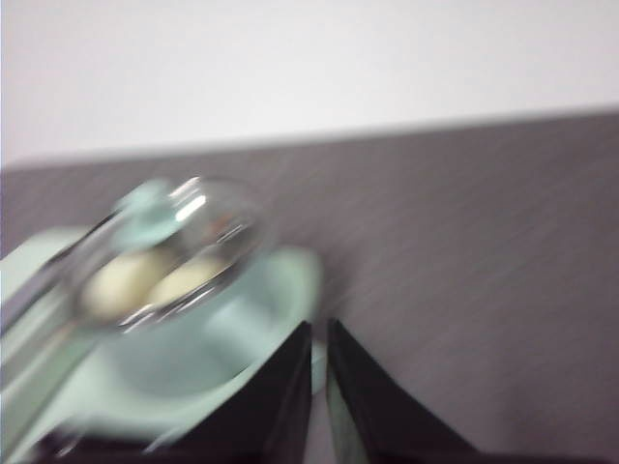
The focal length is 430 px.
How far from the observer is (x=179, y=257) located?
0.35 metres

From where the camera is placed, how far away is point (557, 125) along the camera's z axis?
668mm

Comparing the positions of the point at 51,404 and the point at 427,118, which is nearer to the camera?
the point at 51,404

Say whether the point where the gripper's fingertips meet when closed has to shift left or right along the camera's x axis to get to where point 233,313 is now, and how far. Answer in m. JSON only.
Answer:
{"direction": "left", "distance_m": 0.059}

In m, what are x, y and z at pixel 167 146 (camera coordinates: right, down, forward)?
(-0.290, -0.164, 0.849)

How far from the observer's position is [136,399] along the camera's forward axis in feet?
1.08

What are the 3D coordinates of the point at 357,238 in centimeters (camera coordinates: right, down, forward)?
(5.0, 1.0, 53.9)

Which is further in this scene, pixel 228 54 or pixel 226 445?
pixel 228 54

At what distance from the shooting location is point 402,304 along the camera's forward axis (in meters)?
0.44

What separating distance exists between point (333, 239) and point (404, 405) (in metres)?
0.47

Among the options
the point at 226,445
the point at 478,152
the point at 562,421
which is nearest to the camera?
the point at 226,445

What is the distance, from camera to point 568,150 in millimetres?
607

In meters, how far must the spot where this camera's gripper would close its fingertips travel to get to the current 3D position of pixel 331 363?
0.02

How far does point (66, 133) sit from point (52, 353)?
0.66 metres

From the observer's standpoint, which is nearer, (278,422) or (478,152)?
(278,422)

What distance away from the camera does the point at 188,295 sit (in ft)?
0.95

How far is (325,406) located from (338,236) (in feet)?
0.76

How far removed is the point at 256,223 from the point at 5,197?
2.416ft

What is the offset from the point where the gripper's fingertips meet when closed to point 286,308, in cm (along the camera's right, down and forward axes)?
(-2.8, 4.0, 26.1)

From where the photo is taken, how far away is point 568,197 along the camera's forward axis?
52.7cm

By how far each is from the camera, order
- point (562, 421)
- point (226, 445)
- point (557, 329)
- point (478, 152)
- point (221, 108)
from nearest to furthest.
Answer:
point (226, 445)
point (562, 421)
point (557, 329)
point (478, 152)
point (221, 108)

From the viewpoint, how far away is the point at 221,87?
2.503 ft

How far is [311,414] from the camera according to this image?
0.36 m

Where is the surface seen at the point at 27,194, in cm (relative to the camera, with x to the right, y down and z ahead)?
(-54.3, -6.7, 82.2)

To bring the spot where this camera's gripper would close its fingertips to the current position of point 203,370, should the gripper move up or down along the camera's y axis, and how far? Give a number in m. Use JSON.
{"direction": "down", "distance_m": 0.072}

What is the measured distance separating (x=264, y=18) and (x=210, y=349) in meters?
0.56

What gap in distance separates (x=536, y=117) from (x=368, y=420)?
2.405ft
